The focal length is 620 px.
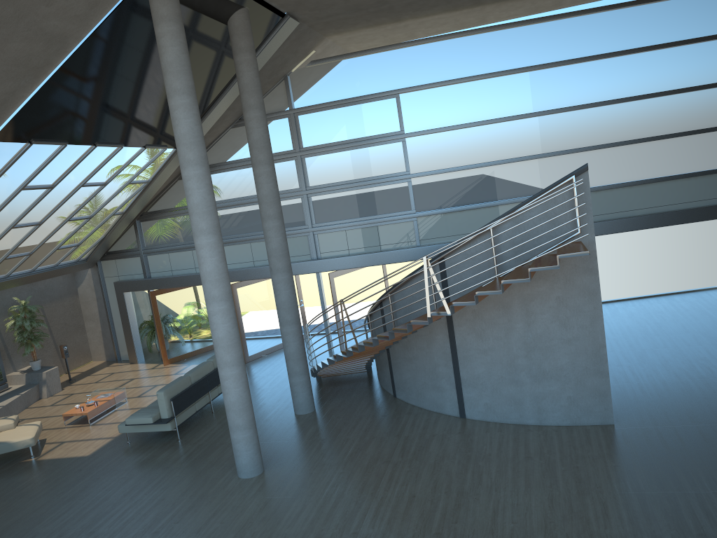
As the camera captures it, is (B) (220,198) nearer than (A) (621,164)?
No

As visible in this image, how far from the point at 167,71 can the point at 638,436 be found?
7801 millimetres

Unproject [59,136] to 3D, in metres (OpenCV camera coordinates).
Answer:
(-4.82, -2.13, 10.00)

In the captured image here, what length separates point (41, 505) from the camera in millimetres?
8904

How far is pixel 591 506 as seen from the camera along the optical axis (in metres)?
6.75

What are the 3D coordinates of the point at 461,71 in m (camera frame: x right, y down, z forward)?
(2.22, -4.27, 13.46)

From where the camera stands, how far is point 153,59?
9.75m

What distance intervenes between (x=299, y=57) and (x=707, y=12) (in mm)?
8597

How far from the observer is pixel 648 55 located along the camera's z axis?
13.1m

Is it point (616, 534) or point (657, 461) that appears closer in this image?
point (616, 534)

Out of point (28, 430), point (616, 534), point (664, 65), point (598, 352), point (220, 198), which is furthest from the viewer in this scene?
point (220, 198)

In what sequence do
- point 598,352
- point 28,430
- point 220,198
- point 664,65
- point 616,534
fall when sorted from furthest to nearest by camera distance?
1. point 220,198
2. point 664,65
3. point 28,430
4. point 598,352
5. point 616,534

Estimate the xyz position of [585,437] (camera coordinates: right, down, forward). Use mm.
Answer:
(3078, 2281, 8411)

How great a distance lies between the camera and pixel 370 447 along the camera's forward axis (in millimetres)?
9167

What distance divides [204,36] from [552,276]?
6672 millimetres

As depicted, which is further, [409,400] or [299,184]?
[299,184]

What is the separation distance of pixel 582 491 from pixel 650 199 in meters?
8.43

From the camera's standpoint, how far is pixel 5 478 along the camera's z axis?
10112mm

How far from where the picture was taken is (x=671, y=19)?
12.9m

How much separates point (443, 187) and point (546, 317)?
5.78 metres

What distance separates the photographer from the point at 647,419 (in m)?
8.66

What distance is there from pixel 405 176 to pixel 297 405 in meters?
5.75

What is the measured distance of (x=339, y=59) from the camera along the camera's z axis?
13803 millimetres
